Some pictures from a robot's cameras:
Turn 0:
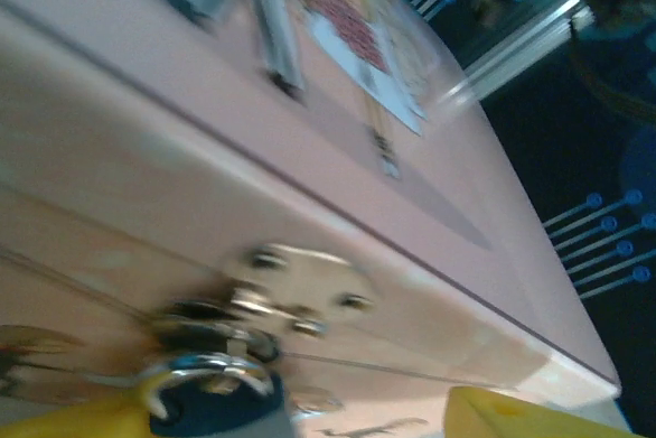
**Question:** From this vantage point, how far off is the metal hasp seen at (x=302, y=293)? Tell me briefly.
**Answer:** Roughly 6.3 centimeters.

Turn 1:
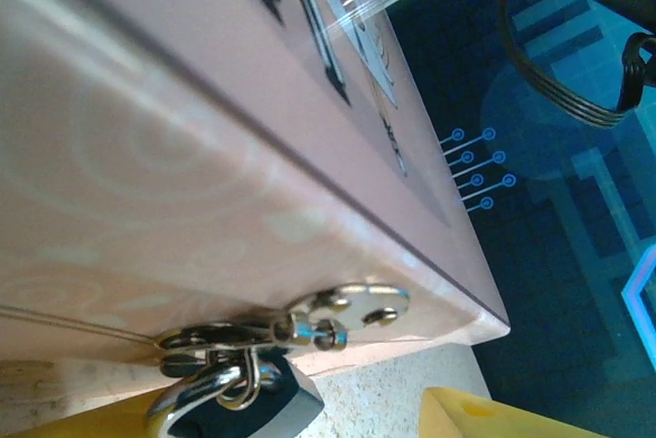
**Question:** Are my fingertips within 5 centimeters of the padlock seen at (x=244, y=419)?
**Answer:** Yes.

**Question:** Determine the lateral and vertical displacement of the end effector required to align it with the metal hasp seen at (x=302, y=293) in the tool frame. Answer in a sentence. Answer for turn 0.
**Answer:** You'd go 0.1 centimeters to the left and 3.8 centimeters up.

